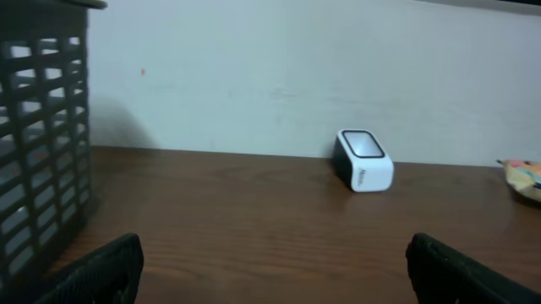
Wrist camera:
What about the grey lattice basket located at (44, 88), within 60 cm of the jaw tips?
Yes.
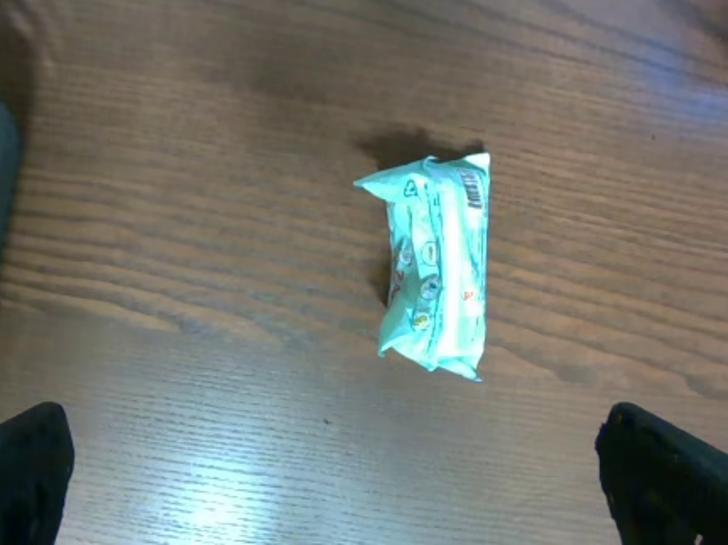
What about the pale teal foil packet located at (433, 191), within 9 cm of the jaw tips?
No.
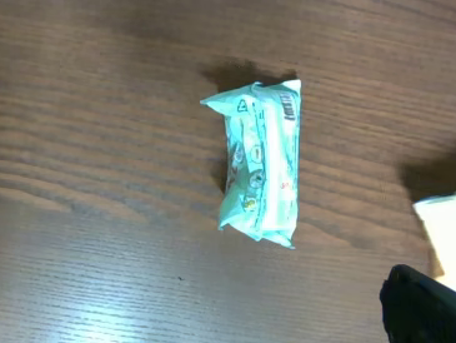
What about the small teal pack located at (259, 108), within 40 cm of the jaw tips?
Yes.
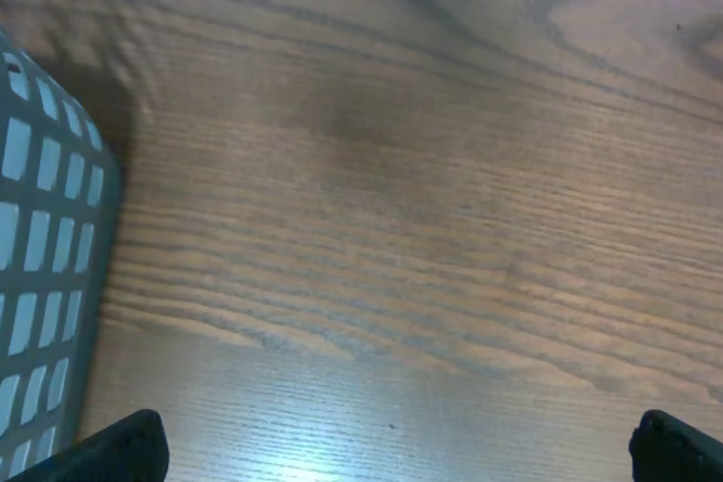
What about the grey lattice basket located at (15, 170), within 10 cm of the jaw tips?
No.
